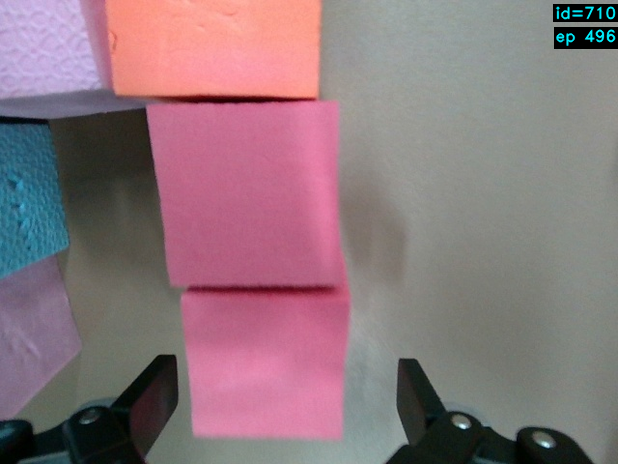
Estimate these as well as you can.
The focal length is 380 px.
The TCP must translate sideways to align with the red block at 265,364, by 0.6 centimetres to the left.
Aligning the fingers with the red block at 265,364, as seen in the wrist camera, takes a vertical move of 1.8 centimetres up.
